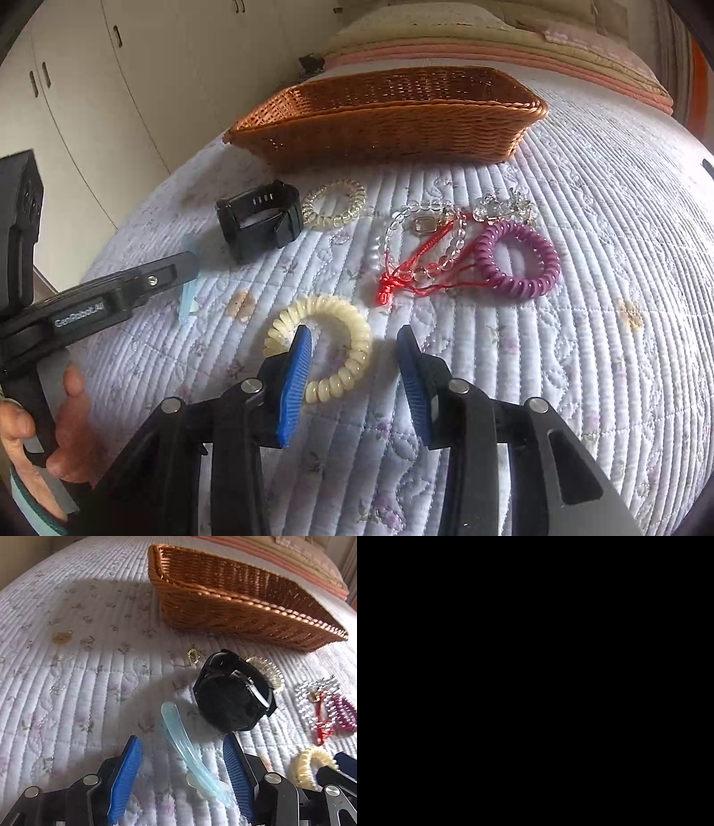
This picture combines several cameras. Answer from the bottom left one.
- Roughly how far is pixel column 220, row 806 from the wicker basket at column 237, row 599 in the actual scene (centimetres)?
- It's about 17 centimetres.
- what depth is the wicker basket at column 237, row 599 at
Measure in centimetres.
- It's 17 centimetres away.
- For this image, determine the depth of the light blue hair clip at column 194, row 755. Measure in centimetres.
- 13 centimetres or so.
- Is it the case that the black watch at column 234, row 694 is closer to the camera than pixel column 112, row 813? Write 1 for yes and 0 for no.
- 0
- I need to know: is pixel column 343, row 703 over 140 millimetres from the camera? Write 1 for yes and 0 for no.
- 1
